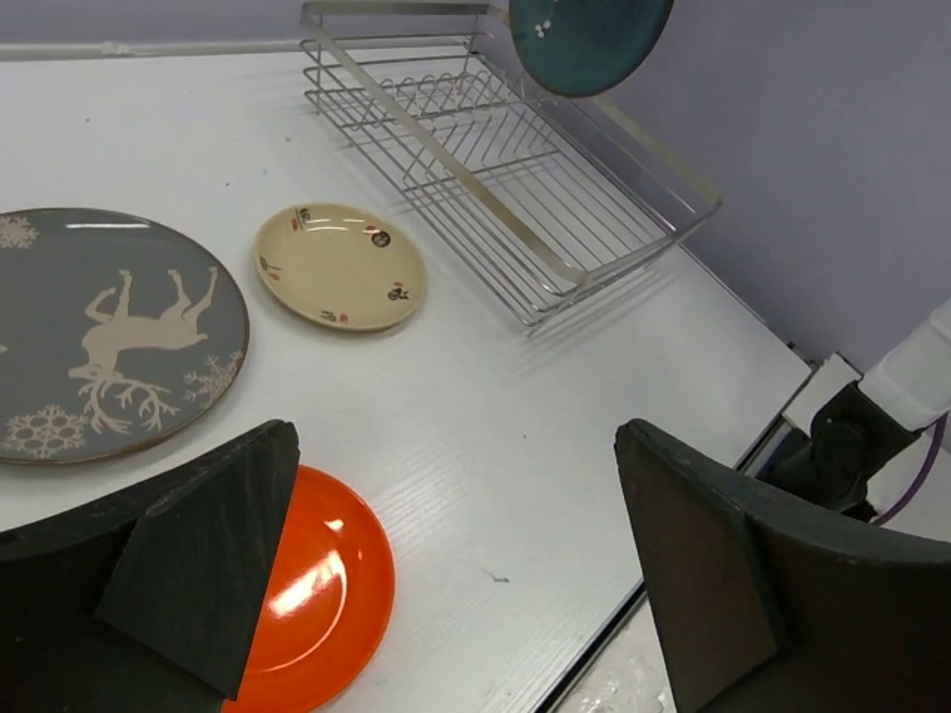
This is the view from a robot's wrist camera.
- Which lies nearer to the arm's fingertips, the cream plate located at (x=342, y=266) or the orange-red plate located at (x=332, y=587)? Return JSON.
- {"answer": "orange-red plate"}
